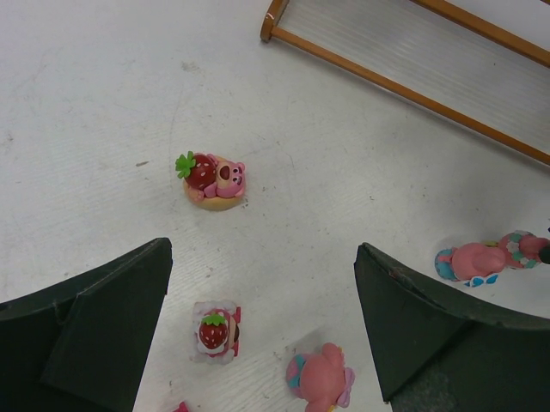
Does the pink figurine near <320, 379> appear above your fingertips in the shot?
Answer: No.
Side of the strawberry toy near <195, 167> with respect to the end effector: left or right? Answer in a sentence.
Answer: It's left for the strawberry toy near <195, 167>.
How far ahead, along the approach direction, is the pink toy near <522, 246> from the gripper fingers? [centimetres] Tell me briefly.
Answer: 10.8 cm forward.
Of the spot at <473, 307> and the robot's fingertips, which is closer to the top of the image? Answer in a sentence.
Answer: The robot's fingertips are nearer the top of the image than the spot at <473, 307>.
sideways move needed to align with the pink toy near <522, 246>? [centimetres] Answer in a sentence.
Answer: I'd say 25.6 cm right.
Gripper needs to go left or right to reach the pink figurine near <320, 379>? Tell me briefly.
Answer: From what I can see, right.
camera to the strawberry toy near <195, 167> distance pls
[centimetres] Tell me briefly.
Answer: About 29.7 cm from the camera.
